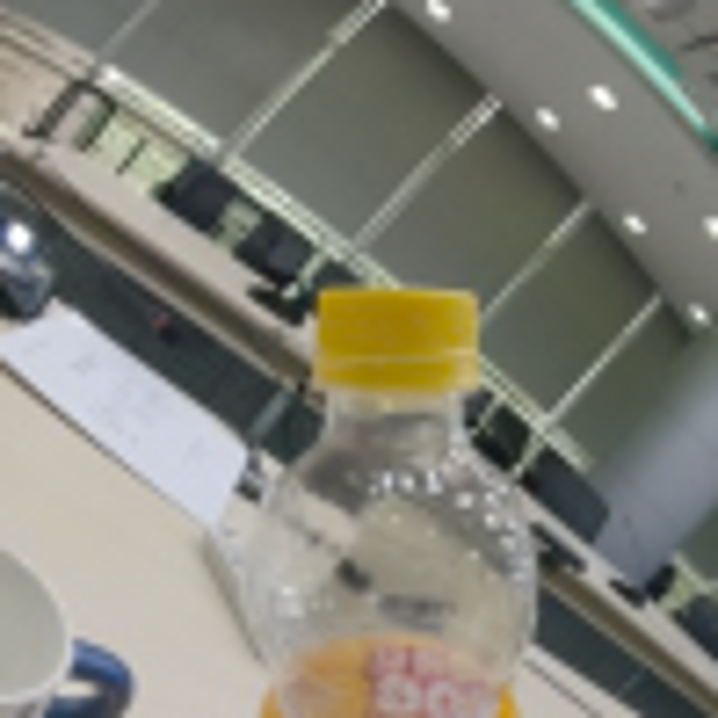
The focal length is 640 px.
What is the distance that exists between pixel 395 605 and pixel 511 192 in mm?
5789

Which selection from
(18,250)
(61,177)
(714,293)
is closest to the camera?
(18,250)

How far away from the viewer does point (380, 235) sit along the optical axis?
5.405m

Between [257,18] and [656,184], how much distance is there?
3.336 m

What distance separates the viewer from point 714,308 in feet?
16.968

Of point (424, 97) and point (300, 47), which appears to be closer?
point (300, 47)

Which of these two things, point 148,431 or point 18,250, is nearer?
point 148,431

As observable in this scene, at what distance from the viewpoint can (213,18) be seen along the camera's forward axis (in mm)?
4522

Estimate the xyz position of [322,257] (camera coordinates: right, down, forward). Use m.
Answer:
(-0.290, -0.829, 5.057)

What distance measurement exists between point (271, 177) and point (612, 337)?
362.0cm

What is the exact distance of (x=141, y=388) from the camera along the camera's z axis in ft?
2.367

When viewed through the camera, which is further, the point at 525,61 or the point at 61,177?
the point at 525,61

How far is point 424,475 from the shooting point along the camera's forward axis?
95 millimetres

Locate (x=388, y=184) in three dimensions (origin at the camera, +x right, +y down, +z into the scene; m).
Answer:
(0.231, -1.502, 5.272)

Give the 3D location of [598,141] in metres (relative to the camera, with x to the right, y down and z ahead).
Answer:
(1.775, -1.764, 4.450)

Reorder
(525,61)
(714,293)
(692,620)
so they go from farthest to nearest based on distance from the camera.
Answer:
1. (714,293)
2. (525,61)
3. (692,620)

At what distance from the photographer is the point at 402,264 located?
5522 mm

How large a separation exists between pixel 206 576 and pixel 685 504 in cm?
450.5

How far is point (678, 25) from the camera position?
8.189 ft

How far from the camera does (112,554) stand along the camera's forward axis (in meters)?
0.433

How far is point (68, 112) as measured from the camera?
14.320ft

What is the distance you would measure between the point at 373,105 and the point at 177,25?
1.772m

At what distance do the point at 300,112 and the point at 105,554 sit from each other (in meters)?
5.028
